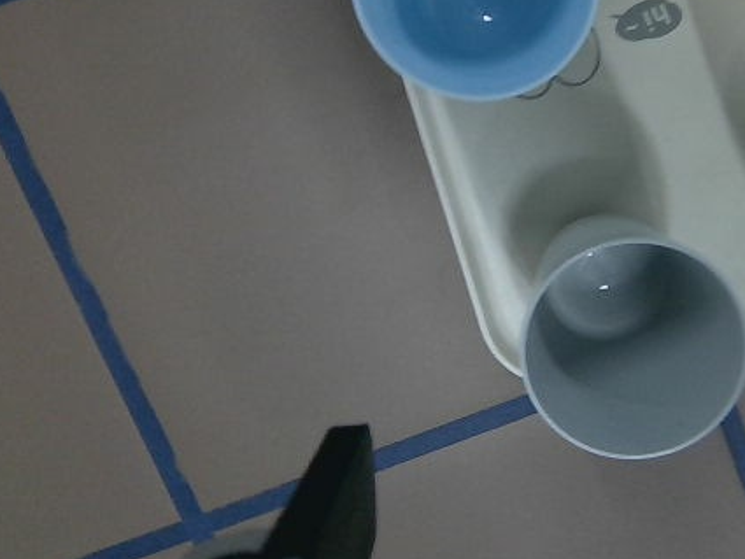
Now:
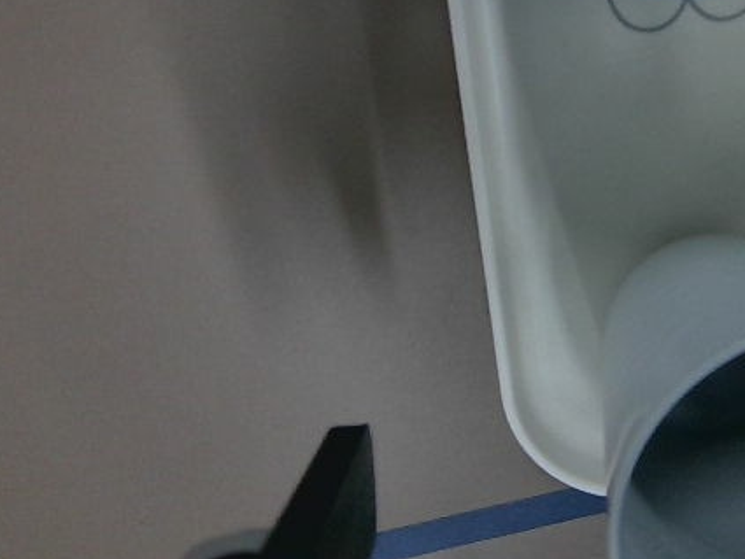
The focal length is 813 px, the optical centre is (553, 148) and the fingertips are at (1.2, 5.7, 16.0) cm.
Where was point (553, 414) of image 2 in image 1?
[514, 339]
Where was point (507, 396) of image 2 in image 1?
[484, 331]
